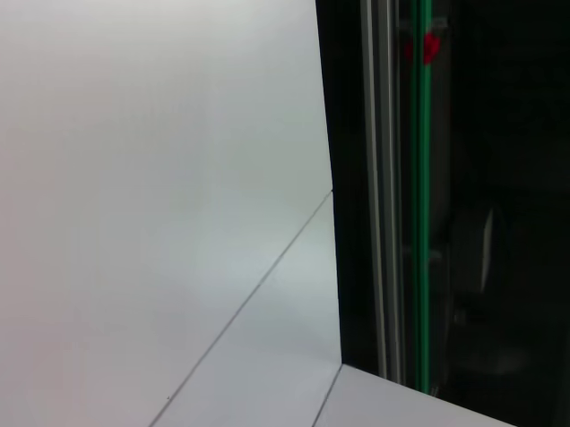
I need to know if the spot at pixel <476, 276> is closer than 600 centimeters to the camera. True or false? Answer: True
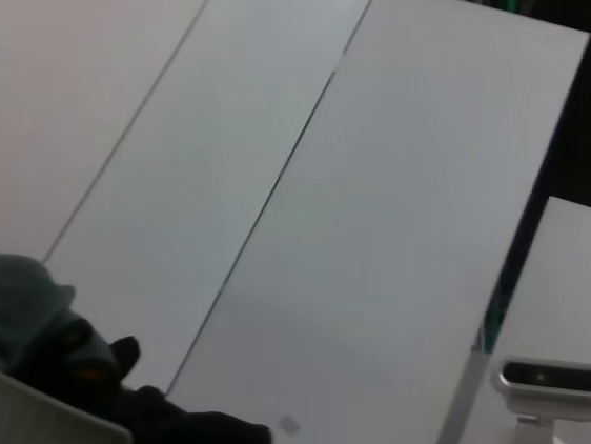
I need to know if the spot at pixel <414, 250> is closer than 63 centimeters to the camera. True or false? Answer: False
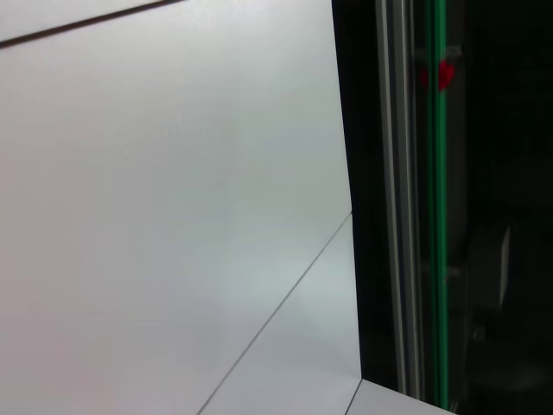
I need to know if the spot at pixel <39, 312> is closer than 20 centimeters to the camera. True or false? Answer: False
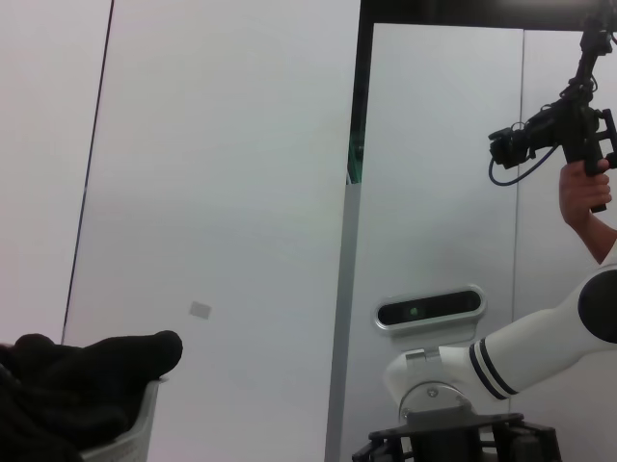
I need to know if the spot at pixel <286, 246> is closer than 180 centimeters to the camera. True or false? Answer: True
